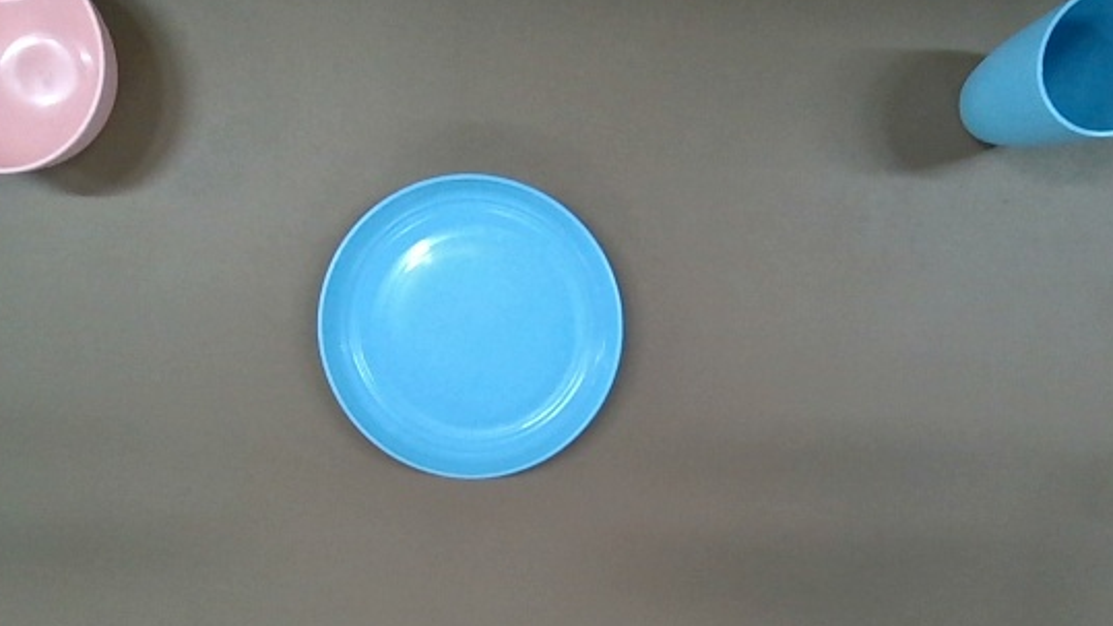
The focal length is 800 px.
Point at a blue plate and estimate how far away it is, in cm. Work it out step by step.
Location: (469, 300)
Edge pixels: (469, 176), (469, 478)
Size in the image = 478 - 176 = 302 px
True size ≈ 19.9 cm
Depth = focal length · true size / size in the image = 800 · 19.9 / 302 = 52.7 cm
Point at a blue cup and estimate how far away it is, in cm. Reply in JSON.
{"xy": [1093, 71], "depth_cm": 47.7}
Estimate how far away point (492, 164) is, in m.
0.530
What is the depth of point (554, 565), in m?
0.572
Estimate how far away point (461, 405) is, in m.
0.545
